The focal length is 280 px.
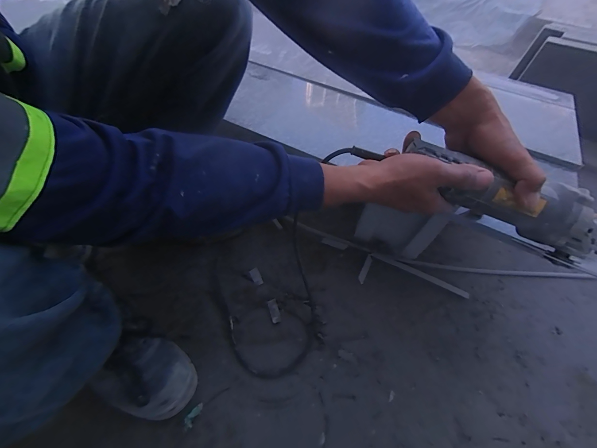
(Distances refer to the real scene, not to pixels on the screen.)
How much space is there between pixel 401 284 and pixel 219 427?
41.2 centimetres

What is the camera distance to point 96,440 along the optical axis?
16.85 inches

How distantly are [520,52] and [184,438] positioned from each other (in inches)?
70.59

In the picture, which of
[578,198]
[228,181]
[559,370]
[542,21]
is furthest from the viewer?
[542,21]

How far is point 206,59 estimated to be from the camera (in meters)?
0.38

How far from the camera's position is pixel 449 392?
0.47 metres

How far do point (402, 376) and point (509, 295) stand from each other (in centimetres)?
29.4

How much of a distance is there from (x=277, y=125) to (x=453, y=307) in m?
0.51

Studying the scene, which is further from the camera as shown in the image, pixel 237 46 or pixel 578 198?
pixel 237 46

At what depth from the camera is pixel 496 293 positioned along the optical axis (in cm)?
57.4

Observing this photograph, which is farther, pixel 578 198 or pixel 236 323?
pixel 236 323

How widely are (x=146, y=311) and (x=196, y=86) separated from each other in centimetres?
38.2

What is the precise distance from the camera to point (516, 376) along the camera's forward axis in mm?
478

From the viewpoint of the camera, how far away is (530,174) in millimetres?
300

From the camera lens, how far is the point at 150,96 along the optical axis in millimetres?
378

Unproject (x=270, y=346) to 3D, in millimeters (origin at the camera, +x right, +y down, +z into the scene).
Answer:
(-51, 227, 509)

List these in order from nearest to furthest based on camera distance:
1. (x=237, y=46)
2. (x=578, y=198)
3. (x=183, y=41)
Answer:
1. (x=578, y=198)
2. (x=183, y=41)
3. (x=237, y=46)

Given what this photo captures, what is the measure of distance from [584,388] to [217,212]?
67.7 centimetres

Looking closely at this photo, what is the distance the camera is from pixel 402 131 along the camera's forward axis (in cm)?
54.7

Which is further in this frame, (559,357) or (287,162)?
(559,357)

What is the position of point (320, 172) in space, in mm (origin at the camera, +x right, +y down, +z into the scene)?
(24, -56, 301)

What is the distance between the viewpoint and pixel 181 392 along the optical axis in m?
0.42

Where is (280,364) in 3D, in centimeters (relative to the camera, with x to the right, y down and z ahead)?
(-3.2, 25.4, 49.8)
